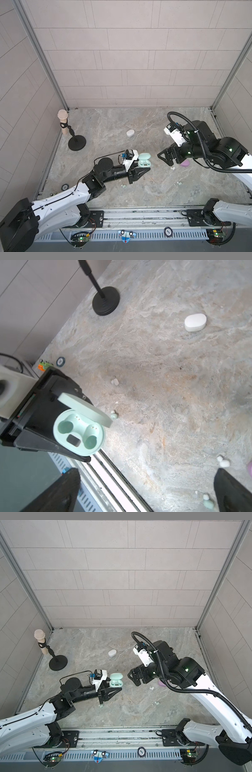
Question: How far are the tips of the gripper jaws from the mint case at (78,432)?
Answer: Around 11.0 cm to the mint case at (78,432).

